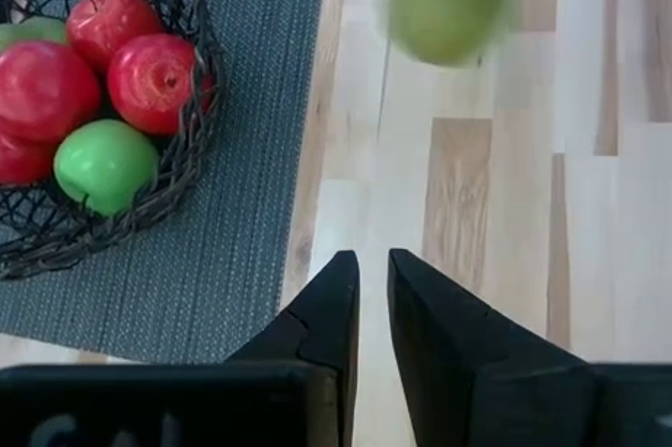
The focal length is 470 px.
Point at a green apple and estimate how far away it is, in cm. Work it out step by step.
Position in the image: (107, 157)
Endpoints: (75, 199), (133, 130)
Apparent span = √((133 - 75)² + (199 - 130)²) = 90 px
Physical span ≈ 7.1 cm
Distance = focal length × physical span / apparent span = 470 × 7.1 / 90 = 37.1 cm
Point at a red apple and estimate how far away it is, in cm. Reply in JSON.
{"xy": [112, 16], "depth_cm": 39.4}
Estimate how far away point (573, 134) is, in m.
0.352
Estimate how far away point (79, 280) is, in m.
0.440
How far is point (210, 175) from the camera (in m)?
0.427
